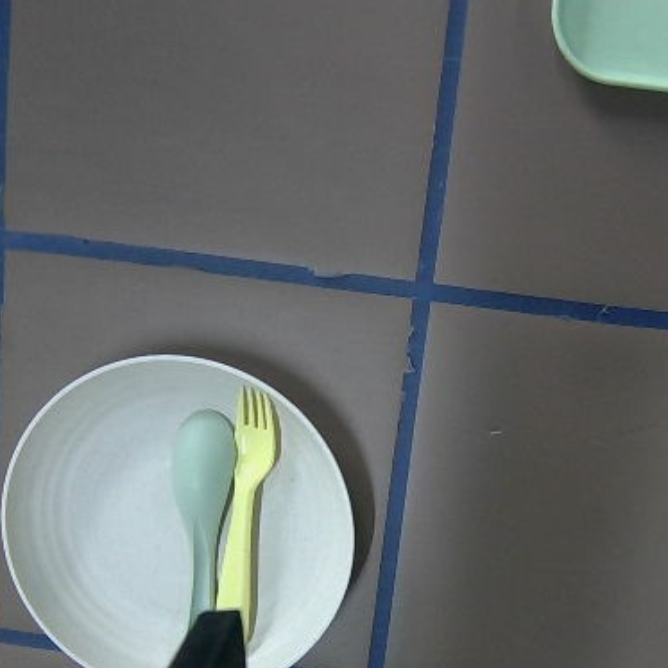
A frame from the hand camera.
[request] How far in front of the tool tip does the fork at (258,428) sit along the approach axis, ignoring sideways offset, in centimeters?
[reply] Approximately 30.8 cm.
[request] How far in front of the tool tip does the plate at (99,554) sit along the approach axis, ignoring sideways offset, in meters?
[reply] 0.317 m more.
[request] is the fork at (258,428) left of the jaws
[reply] Yep.
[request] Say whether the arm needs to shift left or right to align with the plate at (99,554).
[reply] Left for the plate at (99,554).
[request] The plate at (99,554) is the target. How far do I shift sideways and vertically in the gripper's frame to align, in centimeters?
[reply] The gripper should go 21.6 cm left and 10.5 cm down.
